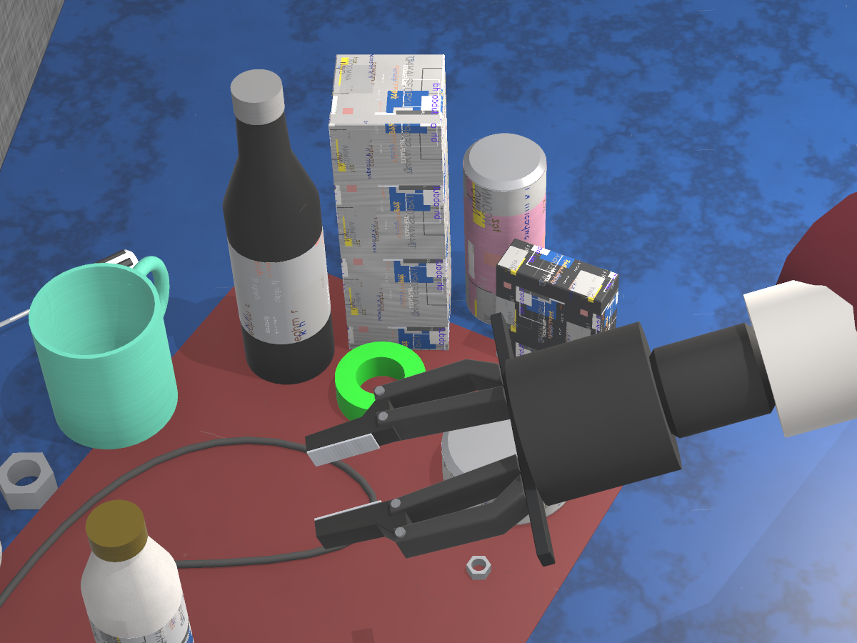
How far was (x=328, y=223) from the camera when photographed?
1.335m

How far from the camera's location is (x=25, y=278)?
130.7 centimetres

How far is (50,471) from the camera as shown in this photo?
1.167 meters

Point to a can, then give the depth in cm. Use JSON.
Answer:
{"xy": [499, 210], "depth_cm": 117.7}

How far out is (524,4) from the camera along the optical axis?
4.915 ft

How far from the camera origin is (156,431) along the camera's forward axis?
1.207 metres

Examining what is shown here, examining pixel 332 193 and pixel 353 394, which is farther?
pixel 332 193

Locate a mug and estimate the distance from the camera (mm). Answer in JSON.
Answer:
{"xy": [118, 379], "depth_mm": 1154}

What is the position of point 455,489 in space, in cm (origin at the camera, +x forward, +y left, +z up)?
(83.6, -1.2, -7.5)

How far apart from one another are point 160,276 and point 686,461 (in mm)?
363

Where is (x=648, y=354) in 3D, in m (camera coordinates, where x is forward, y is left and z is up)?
(0.846, -0.100, -0.015)

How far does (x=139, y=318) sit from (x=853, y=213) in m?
0.551

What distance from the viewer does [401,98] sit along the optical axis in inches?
43.97

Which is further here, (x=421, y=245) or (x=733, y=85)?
(x=733, y=85)

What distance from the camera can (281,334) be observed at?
1.196 metres

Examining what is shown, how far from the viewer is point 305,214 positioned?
113.5 cm

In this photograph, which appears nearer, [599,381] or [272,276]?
[599,381]

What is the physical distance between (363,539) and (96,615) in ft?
0.660

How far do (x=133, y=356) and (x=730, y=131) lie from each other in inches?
19.64
